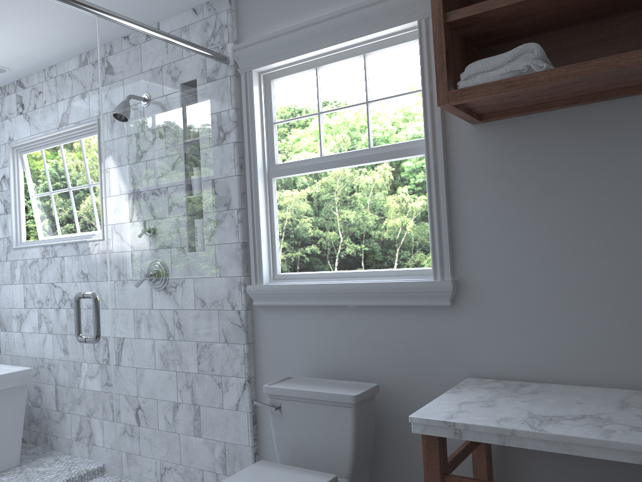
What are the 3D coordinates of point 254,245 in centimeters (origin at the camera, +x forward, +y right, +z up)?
(265, -32, -2)

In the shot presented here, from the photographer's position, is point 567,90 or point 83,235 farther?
point 83,235

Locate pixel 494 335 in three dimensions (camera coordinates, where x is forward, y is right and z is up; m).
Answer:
(2.04, 0.64, -0.35)

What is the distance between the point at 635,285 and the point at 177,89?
551 centimetres

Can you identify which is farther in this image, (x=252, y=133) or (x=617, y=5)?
(x=252, y=133)

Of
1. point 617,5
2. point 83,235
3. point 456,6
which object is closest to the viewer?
point 617,5

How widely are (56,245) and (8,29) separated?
2.28 m

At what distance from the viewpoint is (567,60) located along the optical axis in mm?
1888

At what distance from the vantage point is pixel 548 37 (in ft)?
6.30

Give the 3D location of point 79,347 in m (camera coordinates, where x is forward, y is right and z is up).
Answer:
(4.87, -2.12, -0.93)

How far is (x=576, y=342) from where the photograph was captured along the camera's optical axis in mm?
1894

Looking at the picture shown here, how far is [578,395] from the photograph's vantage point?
1.76 m

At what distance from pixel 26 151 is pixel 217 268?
96.4 inches

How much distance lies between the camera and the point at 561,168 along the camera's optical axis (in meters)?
1.92

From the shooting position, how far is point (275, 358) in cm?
261

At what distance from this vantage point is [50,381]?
4.83 meters

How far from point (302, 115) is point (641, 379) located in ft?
48.0

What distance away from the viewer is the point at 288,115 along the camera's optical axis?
15.8 metres

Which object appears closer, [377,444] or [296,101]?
[377,444]

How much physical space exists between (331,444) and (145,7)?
227 centimetres

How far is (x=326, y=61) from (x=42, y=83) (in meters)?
4.76

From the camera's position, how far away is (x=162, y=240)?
17.7 feet

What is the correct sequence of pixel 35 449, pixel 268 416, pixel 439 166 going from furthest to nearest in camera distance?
pixel 35 449
pixel 268 416
pixel 439 166
